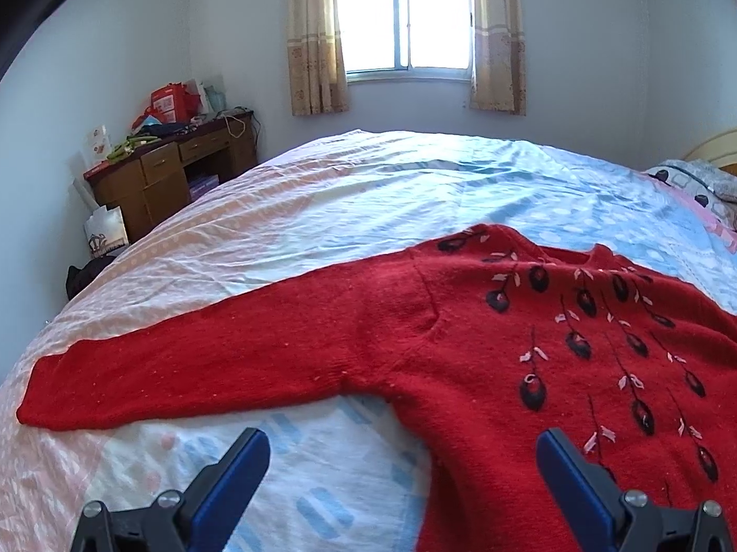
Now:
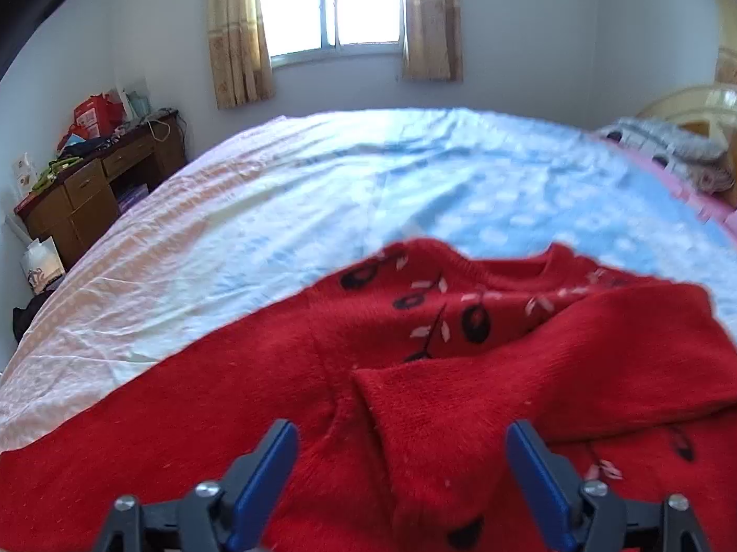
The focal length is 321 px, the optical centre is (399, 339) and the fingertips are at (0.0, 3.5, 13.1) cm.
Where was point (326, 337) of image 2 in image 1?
[430, 274]
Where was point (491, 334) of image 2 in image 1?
[550, 285]
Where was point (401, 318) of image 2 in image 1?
[486, 266]
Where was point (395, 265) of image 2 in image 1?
[479, 239]
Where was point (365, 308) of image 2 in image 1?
[459, 261]
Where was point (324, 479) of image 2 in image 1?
[431, 351]
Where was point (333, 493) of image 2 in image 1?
[438, 359]
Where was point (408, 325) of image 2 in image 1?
[491, 272]
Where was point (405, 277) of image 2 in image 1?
[486, 248]
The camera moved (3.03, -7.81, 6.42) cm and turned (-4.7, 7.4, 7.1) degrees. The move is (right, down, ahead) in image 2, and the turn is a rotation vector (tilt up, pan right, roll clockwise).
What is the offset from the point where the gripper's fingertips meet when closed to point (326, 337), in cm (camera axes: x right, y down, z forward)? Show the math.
Same point in image 1: (430, 274)
Lens distortion: small
Without the rotation = (430, 274) rotated by (4.7, -7.4, -7.1) degrees = (379, 245)
Parallax in y = 245 - 337 = -92 px
Pixels from centre = 245 - 339 = -94 px
Depth = (focal length * move down - pixels from centre * move ahead) / parallax = (321 * (-7.81) - (-94) * 6.42) / (-92) = (-2507.01 - (-603.48)) / (-92) = -1903.53 / (-92) = 20.7 cm
Right of the camera = (x - centre x) * depth / focal length = (326 - 399) * 20.7 / 321 = -4.7 cm
Down from the camera = (y - centre y) * depth / focal length = (337 - 339) * 20.7 / 321 = -0.1 cm
Offset = (right, down, depth) - fingertips = (-4.7, -0.1, 20.7) - (0.0, 3.5, 13.1) = (-4.7, -3.6, 7.6) cm
Between the fingers? no
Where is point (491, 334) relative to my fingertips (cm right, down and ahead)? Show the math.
Same point in image 1: (550, 285)
Lens distortion: too large to triangulate
Depth by eye: about 20.2 cm
Right of the camera: about 6.0 cm
Down from the camera: about -0.3 cm
Offset = (right, down, depth) - fingertips = (6.0, -0.3, 20.2) - (0.0, 3.5, 13.1) = (6.0, -3.8, 7.1) cm
Between the fingers? no
